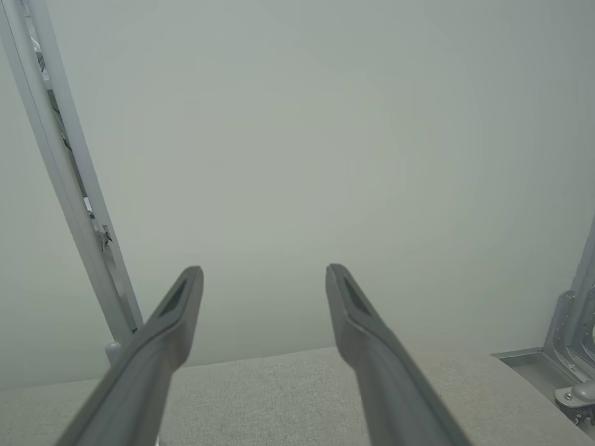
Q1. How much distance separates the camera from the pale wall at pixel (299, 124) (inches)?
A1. Around 21.7 inches.

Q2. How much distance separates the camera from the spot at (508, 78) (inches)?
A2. Around 22.4 inches.

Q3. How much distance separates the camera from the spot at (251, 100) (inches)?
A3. Around 20.9 inches.

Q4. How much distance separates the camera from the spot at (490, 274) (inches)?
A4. Around 26.9 inches.

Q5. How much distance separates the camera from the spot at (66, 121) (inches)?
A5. Around 19.7 inches.

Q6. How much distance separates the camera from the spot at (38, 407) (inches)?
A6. Around 12.4 inches.

